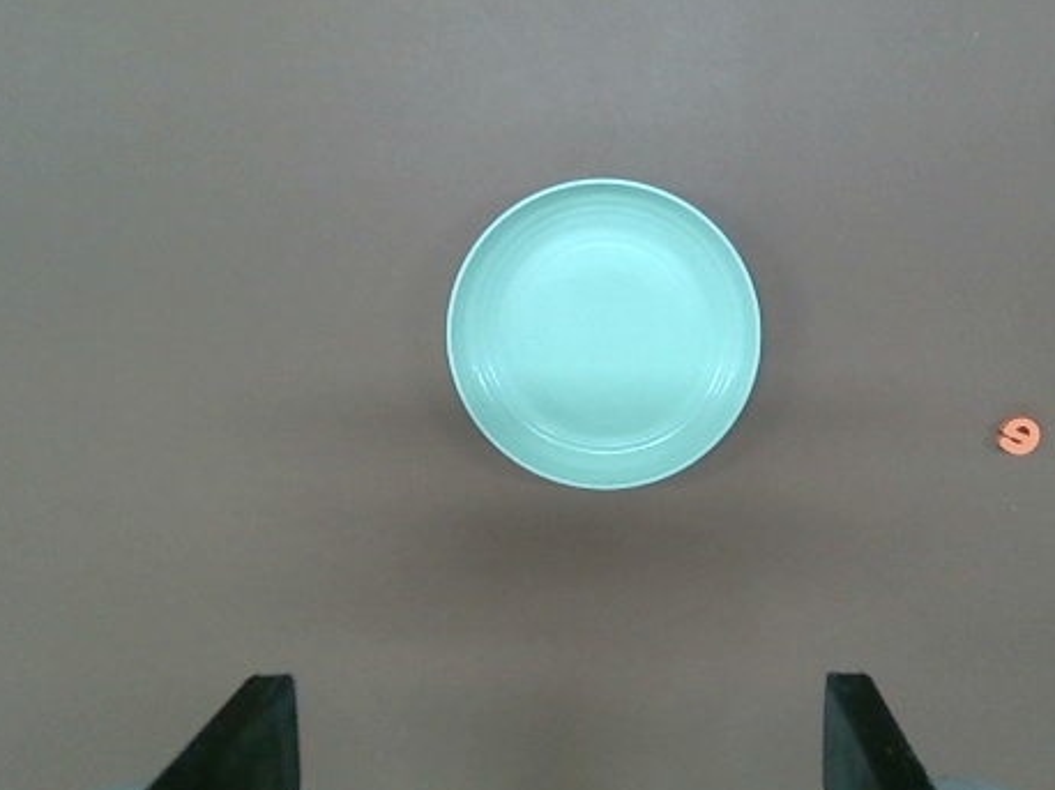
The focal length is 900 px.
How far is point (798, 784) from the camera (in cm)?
64.1
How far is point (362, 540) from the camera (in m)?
0.610
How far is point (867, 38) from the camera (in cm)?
55.1
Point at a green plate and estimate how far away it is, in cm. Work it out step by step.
Position in the image: (604, 316)
Edge pixels: (448, 333), (759, 333)
Size in pixels = 759 − 448 = 311 px
Actual size ≈ 19.5 cm
Distance from the camera = focal length × actual size / size in pixels = 900 × 19.5 / 311 = 56.4 cm
